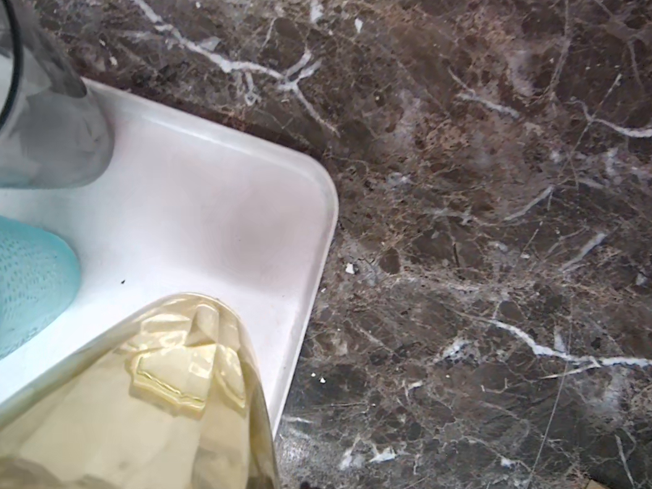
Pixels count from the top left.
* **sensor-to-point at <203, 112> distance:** 28.4 cm.
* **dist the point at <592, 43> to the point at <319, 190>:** 22.2 cm.
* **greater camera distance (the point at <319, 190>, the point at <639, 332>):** The point at <639, 332>.
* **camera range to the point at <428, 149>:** 31.5 cm.
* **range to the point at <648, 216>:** 34.8 cm.
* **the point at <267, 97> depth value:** 29.2 cm.
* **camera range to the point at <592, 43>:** 33.6 cm.
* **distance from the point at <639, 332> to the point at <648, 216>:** 8.3 cm.
